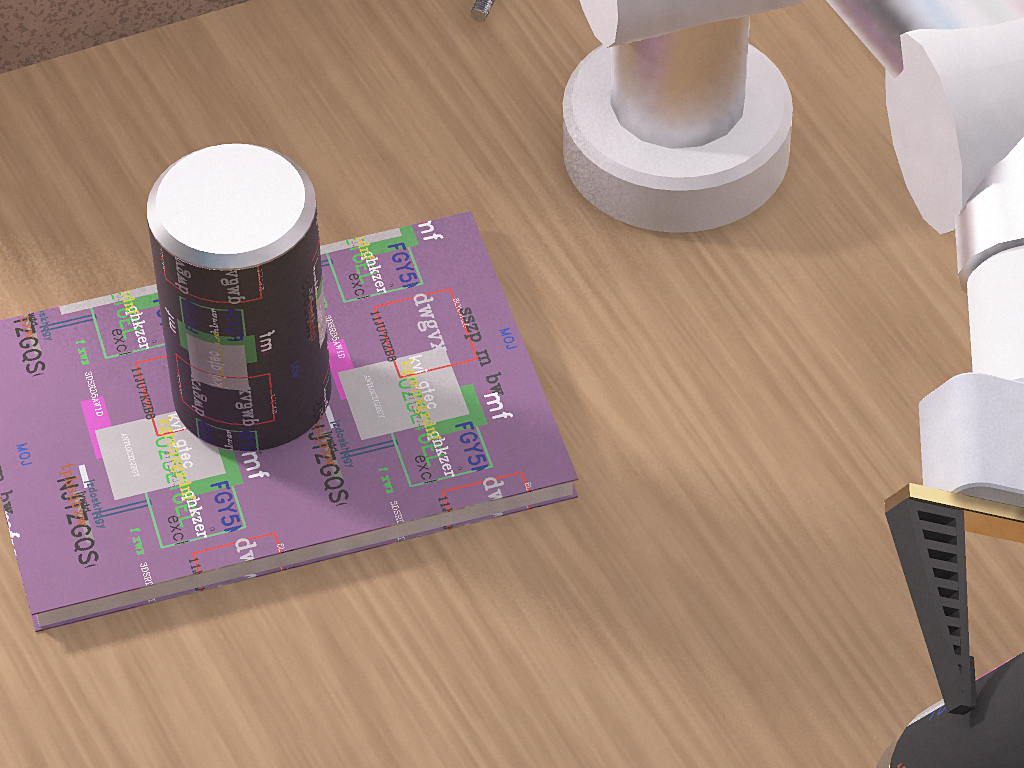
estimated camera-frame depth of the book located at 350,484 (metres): 1.4
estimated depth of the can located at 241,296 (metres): 1.3
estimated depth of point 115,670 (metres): 1.3
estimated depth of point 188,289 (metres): 1.3
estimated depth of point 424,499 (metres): 1.4
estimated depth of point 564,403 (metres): 1.4
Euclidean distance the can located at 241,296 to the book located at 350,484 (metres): 0.1
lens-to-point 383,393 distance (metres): 1.4
